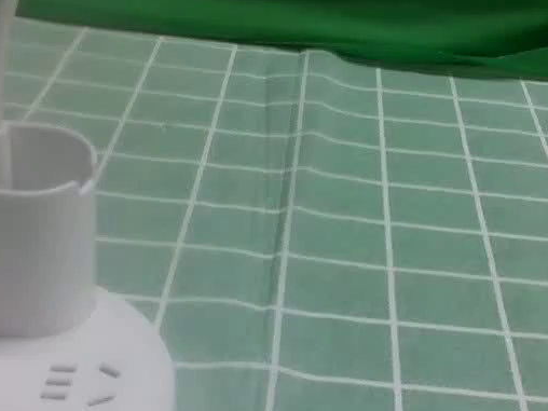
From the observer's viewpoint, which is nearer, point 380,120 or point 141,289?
point 141,289

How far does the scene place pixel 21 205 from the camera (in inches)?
12.04

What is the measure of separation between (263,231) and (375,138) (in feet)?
0.398

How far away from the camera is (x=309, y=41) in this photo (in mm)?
672

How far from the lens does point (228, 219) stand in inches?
18.31

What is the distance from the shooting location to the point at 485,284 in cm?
43.7

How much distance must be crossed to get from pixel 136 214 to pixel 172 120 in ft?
0.316

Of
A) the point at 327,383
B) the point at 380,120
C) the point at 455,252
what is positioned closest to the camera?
the point at 327,383

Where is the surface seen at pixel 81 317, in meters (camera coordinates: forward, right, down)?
(0.332, -0.064, 0.038)

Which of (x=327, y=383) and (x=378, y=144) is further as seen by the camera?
(x=378, y=144)

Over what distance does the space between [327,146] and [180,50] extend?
0.140m

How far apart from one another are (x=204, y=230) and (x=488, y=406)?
157mm

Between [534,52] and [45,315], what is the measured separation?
0.449m

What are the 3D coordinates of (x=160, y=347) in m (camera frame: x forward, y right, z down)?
(0.326, -0.037, 0.047)

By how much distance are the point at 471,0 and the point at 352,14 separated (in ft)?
0.277

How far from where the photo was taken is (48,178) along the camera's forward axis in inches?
13.04

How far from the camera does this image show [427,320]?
41.1 centimetres

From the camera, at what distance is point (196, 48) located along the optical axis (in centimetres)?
62.9

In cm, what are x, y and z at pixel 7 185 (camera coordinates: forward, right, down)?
(32.8, -8.7, -0.7)

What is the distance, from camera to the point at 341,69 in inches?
24.44

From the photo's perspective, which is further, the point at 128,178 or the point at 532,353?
the point at 128,178

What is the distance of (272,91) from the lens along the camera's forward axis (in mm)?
587

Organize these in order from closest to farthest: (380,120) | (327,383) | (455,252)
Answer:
(327,383) < (455,252) < (380,120)
